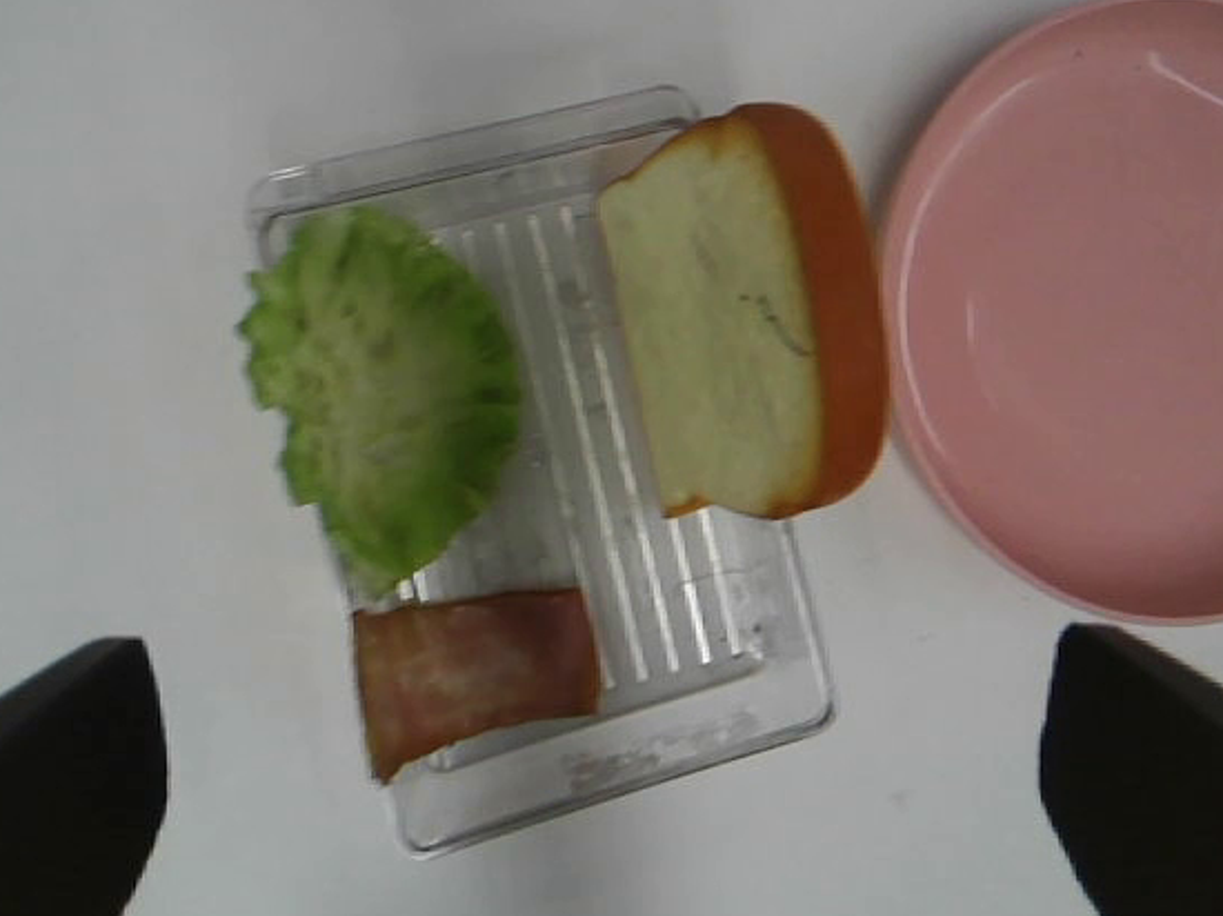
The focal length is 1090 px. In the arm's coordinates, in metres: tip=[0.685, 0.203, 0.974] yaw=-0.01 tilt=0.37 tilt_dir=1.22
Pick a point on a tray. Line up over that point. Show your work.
Tray: at (699, 603)
Spot straight below the gripper: (490, 503)
Offset right in the image ≈ 0.071 m
Offset up in the image ≈ -0.033 m
Image right, in the arm's axes = (cos(yaw), sin(yaw)) = (cos(-0.01), sin(-0.01)) = (1.000, -0.010)
Image up, in the arm's axes = (-sin(yaw), cos(yaw)) = (0.010, 1.000)
Move = offset right × image right + offset up × image up = 0.071 × (1.000, -0.010) + (-0.033) × (0.010, 1.000) = (0.071, -0.034) m
Target = tip + move = (0.685, 0.203) + (0.071, -0.034) = (0.756, 0.169) m
Distance to move = √(0.071² + (-0.034)²) = 0.079 m
Lined up before the move (within 0.02 m)? 0.079 ≥ 0.02, so no
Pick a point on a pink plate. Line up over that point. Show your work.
Pink plate: at (1104, 234)
Spot straight below the gripper: (490, 503)
Offset right in the image ≈ 0.216 m
Offset up in the image ≈ 0.097 m
Image right, in the arm's axes = (cos(yaw), sin(yaw)) = (cos(-0.01), sin(-0.01)) = (1.000, -0.010)
Image up, in the arm's axes = (-sin(yaw), cos(yaw)) = (0.010, 1.000)
Move = offset right × image right + offset up × image up = 0.216 × (1.000, -0.010) + 0.097 × (0.010, 1.000) = (0.217, 0.095) m
Target = tip + move = (0.685, 0.203) + (0.217, 0.095) = (0.902, 0.298) m
Distance to move = √(0.217² + 0.095²) = 0.237 m
Lined up before the move (within 0.02 m)? 0.237 ≥ 0.02, so no
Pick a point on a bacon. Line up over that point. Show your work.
Bacon: at (452, 670)
Spot straight below the gripper: (490, 503)
Offset right in the image ≈ -0.011 m
Offset up in the image ≈ -0.053 m
Image right, in the arm's axes = (cos(yaw), sin(yaw)) = (cos(-0.01), sin(-0.01)) = (1.000, -0.010)
Image up, in the arm's axes = (-sin(yaw), cos(yaw)) = (0.010, 1.000)
Move = offset right × image right + offset up × image up = -0.011 × (1.000, -0.010) + (-0.053) × (0.010, 1.000) = (-0.012, -0.053) m
Target = tip + move = (0.685, 0.203) + (-0.012, -0.053) = (0.673, 0.150) m
Distance to move = √((-0.012)² + (-0.053)²) = 0.054 m
Lined up before the move (within 0.02 m)? 0.054 ≥ 0.02, so no
